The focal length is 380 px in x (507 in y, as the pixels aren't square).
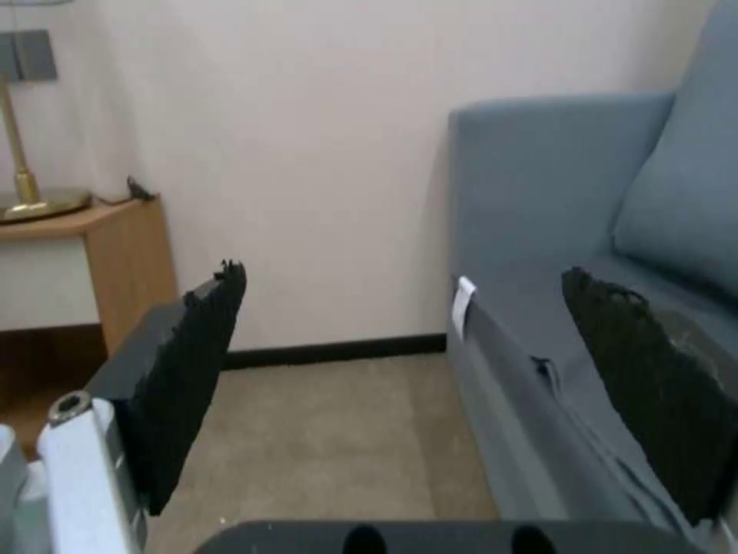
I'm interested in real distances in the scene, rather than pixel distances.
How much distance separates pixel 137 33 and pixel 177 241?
1.406 feet

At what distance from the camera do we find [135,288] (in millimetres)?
928

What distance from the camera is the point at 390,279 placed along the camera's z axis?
1169 mm

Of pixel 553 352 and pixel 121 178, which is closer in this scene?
pixel 553 352

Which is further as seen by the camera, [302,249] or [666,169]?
[302,249]

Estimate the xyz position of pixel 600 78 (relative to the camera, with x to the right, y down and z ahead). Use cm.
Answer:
(65.2, -42.5, 105.0)

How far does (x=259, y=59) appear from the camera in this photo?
101.4 centimetres

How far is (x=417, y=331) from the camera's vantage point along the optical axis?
47.78 inches

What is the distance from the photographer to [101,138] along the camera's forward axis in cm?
104.7

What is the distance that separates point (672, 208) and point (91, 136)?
56.80 inches

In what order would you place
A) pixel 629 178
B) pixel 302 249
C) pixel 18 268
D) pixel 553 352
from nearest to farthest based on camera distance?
pixel 553 352 → pixel 18 268 → pixel 629 178 → pixel 302 249

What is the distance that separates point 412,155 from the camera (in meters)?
1.085

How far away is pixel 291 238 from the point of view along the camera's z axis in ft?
3.702

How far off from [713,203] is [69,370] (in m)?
1.604

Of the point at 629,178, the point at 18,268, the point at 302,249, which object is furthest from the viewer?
the point at 302,249

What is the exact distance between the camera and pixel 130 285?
908mm

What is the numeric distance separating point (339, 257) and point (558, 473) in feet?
2.639

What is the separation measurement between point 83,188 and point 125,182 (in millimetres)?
118

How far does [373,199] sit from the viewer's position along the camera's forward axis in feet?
3.647

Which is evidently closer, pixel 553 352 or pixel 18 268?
pixel 553 352

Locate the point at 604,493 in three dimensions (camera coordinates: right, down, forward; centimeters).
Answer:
(23.3, 16.0, 36.7)

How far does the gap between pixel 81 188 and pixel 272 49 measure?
0.627 metres

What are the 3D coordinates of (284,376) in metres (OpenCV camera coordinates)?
(-0.264, 0.229, 1.160)
